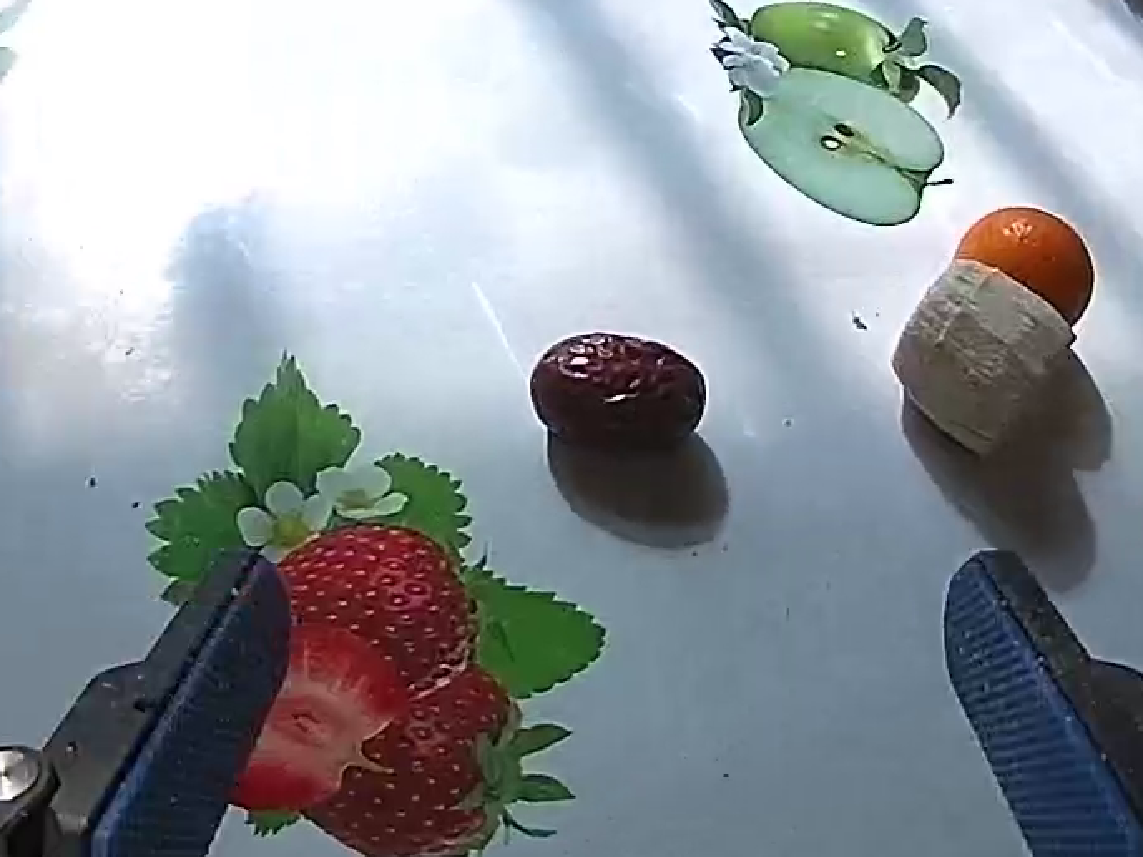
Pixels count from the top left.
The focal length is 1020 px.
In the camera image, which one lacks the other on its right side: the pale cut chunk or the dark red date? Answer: the pale cut chunk
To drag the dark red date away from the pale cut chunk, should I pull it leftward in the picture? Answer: yes
